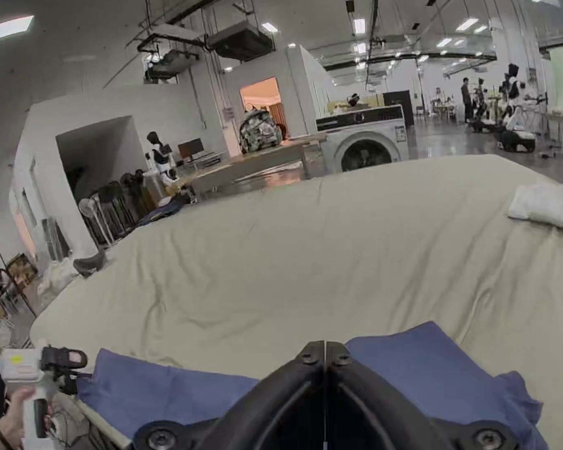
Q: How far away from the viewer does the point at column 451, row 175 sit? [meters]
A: 0.656 m.
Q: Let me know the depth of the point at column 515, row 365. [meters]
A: 0.135 m.
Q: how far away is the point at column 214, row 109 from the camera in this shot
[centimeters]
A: 564.2 cm.
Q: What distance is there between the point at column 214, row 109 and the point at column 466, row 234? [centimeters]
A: 646.9 cm.
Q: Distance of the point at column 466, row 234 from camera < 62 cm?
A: Yes.
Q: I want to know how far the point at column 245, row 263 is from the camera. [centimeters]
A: 54.4 cm.
